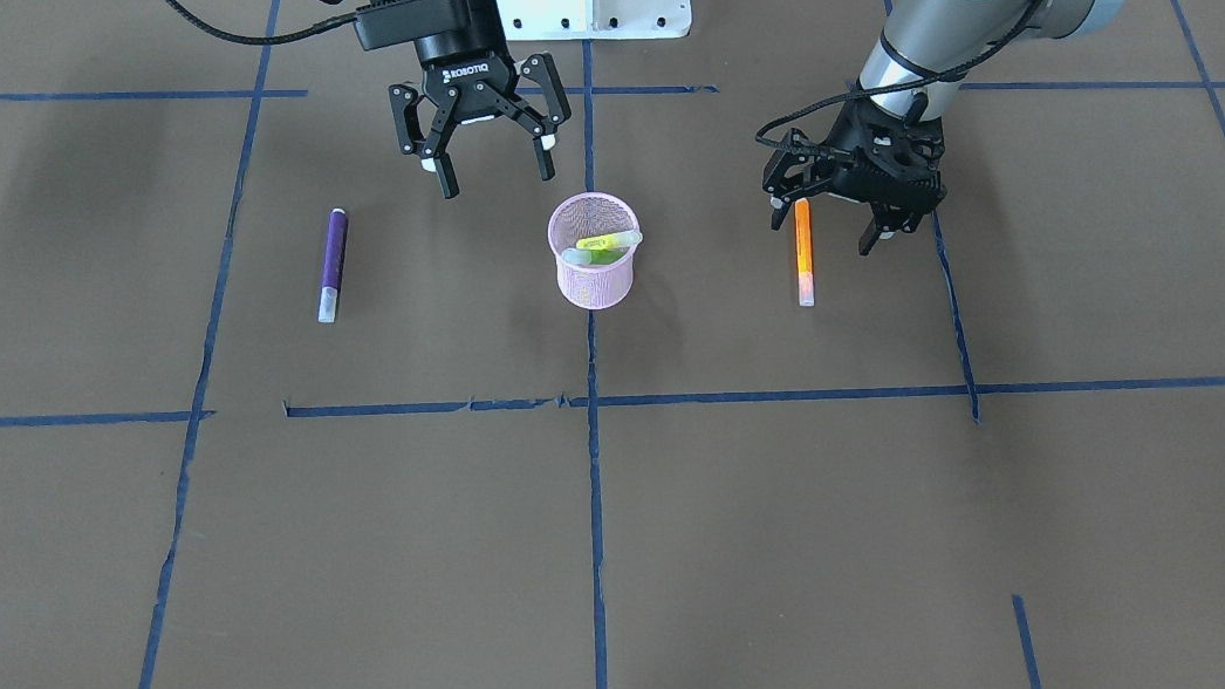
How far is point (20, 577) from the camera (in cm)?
74.7
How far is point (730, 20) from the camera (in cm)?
105.4
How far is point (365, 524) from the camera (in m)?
0.777
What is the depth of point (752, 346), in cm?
86.6
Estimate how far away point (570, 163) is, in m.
0.953
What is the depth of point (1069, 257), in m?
0.927
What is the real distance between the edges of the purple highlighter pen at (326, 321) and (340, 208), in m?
0.132
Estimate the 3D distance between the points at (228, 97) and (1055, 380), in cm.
100.2
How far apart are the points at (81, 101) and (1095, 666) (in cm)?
125.1
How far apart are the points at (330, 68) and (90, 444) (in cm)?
49.7
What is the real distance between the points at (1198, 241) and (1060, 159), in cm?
17.8
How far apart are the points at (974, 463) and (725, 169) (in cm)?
42.6
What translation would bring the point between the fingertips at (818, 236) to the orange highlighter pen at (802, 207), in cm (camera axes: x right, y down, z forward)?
1.0, -4.4, 13.2
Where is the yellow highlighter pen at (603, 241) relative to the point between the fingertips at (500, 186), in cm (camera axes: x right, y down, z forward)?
8.5, 4.0, 11.7
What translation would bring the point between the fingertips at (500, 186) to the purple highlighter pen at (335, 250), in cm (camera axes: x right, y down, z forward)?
-20.9, 4.5, 16.1
